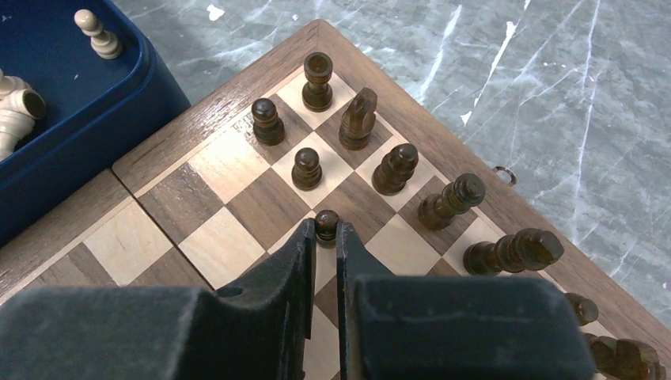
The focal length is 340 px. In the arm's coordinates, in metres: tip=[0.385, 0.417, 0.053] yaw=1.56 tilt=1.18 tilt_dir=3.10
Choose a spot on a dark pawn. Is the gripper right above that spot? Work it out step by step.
Dark pawn: pixel (327, 222)
Spot straight below the gripper: (328, 232)
Offset right in the picture ~ -0.001 m
Offset up in the picture ~ 0.004 m
Picture right, in the arm's axes = (cos(yaw), sin(yaw)) = (cos(1.56), sin(1.56)) = (0.011, 1.000)
Picture up, in the arm's axes = (-sin(yaw), cos(yaw)) = (-1.000, 0.011)
Move = offset right * picture right + offset up * picture up = -0.001 * (0.011, 1.000) + 0.004 * (-1.000, 0.011) = (-0.004, -0.001) m
Goal = tip + move = (0.385, 0.417) + (-0.004, -0.001) = (0.381, 0.416) m
Distance to move = sqrt((-0.004)**2 + (-0.001)**2) = 0.004 m
Lined up (within 0.02 m)? 0.004 < 0.02, so yes
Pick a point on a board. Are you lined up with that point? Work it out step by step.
Board: pixel (197, 134)
Spot straight below the gripper: (328, 232)
Offset right in the picture ~ -0.069 m
Offset up in the picture ~ 0.052 m
Picture right, in the arm's axes = (cos(yaw), sin(yaw)) = (cos(1.56), sin(1.56)) = (0.011, 1.000)
Picture up, in the arm's axes = (-sin(yaw), cos(yaw)) = (-1.000, 0.011)
Move = offset right * picture right + offset up * picture up = -0.069 * (0.011, 1.000) + 0.052 * (-1.000, 0.011) = (-0.053, -0.068) m
Goal = tip + move = (0.385, 0.417) + (-0.053, -0.068) = (0.332, 0.349) m
Distance to move = sqrt((-0.053)**2 + (-0.068)**2) = 0.086 m
Lined up (within 0.02 m)? 0.086 >= 0.02, so no
